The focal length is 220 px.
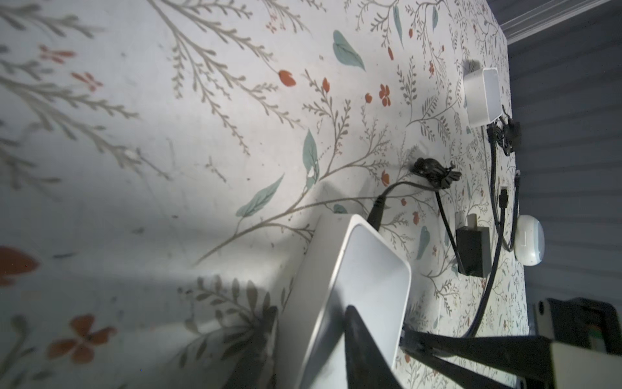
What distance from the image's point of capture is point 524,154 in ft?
1.87

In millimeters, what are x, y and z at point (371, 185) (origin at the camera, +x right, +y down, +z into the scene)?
(42, -6, 152)

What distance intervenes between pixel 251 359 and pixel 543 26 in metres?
0.86

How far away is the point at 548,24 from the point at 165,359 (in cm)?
87.9

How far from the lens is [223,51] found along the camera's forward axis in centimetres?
8.9

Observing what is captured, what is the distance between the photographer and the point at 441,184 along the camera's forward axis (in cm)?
20.7

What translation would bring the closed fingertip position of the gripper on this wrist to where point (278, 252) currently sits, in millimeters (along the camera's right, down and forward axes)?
(-14, -26, 8)

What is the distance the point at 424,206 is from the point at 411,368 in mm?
128

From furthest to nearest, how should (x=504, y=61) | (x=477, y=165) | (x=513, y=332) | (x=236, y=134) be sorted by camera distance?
(x=504, y=61) > (x=513, y=332) > (x=477, y=165) > (x=236, y=134)

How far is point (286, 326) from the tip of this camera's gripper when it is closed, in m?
0.01

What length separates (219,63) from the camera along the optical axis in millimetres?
88

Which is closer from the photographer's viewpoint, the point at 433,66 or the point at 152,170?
the point at 152,170

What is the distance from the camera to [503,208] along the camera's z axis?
1.365 ft

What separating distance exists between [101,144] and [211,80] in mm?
42

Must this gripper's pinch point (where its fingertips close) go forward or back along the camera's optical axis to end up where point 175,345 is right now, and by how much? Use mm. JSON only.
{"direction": "back", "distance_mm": 19}

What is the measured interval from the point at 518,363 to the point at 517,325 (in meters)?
0.52

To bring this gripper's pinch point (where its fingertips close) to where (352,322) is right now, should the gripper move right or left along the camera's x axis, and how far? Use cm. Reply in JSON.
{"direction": "right", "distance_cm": 1.7}

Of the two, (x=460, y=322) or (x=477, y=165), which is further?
(x=477, y=165)

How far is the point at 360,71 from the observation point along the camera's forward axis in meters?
0.15

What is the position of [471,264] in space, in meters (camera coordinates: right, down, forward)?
(0.180, 0.072, 0.243)

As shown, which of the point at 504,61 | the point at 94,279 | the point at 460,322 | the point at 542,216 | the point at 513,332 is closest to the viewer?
the point at 94,279

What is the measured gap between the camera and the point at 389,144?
0.17 metres

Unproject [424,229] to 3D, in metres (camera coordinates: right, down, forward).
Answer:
(0.106, 0.030, 0.204)

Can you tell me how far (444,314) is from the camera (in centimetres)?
22.6

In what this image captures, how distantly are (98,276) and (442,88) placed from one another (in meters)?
0.31

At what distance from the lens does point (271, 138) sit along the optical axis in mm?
103

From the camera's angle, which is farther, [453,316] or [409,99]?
[453,316]
